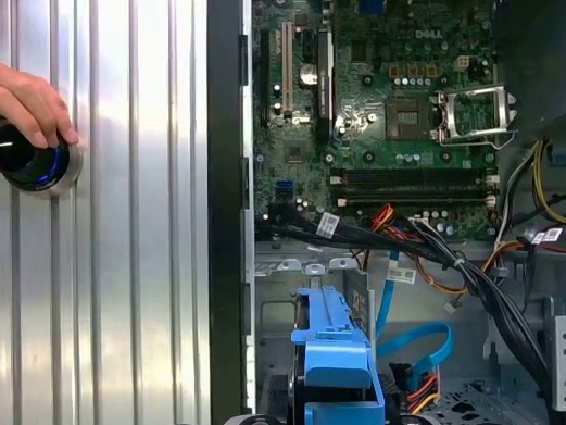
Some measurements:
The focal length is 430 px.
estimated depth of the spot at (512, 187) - 41 cm.
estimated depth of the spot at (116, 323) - 43 cm.
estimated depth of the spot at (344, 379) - 11 cm.
